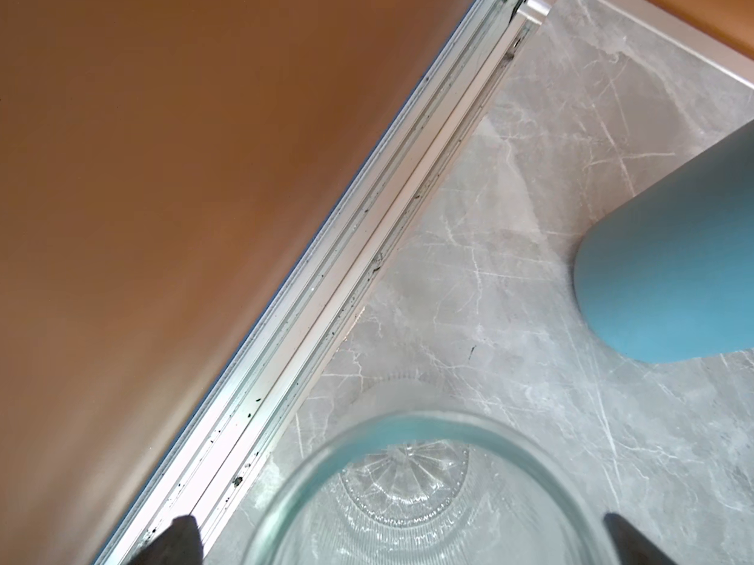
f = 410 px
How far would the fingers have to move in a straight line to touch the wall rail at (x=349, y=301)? Close to 20.5 centimeters.
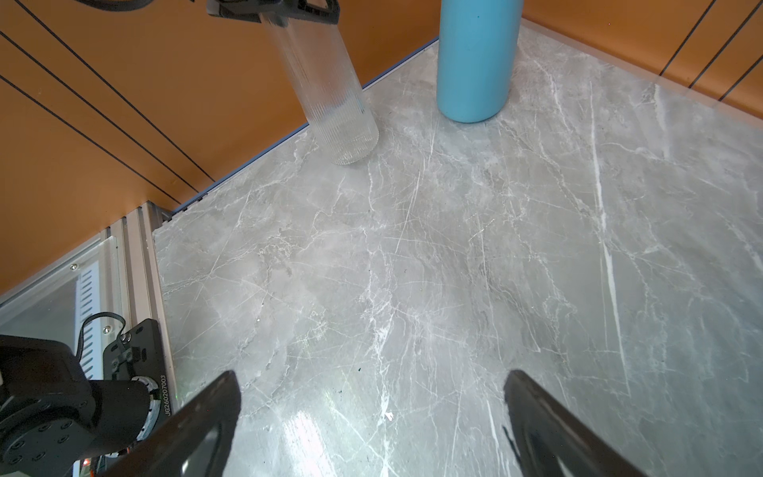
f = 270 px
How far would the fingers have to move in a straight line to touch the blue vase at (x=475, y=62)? Close to 34.5 centimeters.
